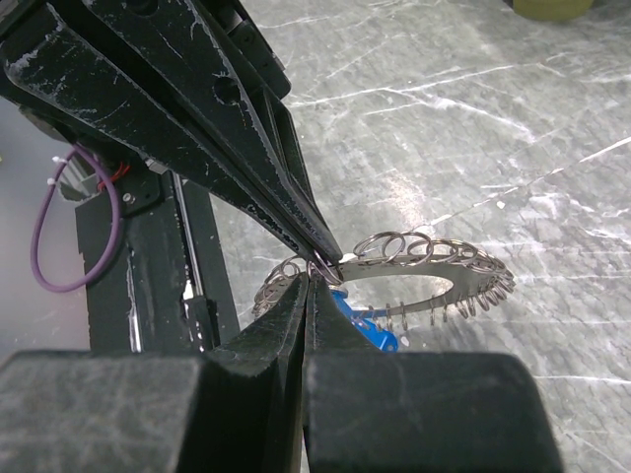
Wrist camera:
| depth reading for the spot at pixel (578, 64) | 36.1 centimeters |
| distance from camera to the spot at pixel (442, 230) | 33.7 centimeters |
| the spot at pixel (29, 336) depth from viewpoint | 40.9 centimeters |
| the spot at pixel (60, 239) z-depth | 44.8 centimeters |
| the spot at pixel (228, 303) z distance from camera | 36.8 centimeters |
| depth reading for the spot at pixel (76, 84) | 10.5 centimeters |
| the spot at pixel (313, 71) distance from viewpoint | 44.7 centimeters |
